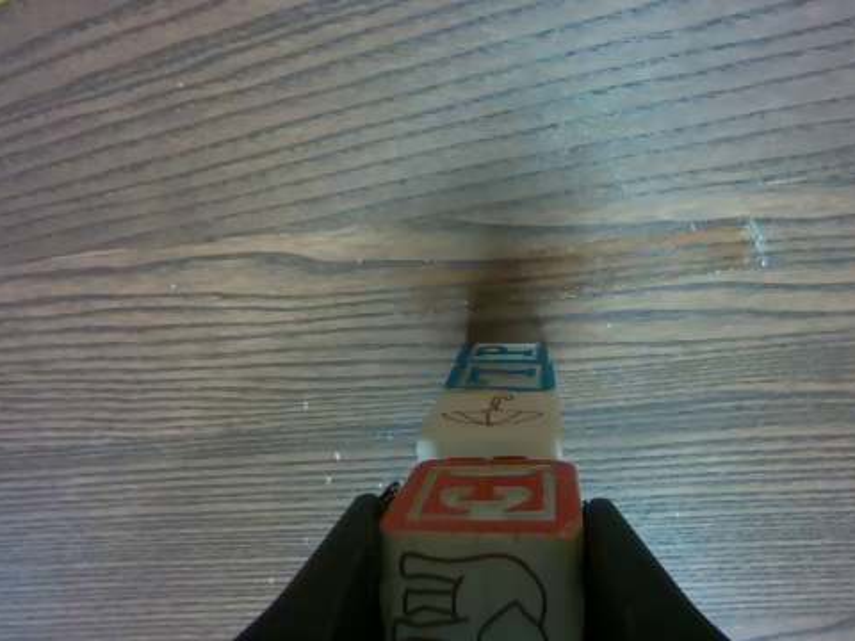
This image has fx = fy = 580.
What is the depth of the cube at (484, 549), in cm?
7.9
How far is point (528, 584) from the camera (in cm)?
7.7
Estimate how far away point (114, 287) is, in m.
0.211
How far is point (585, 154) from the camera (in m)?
0.194
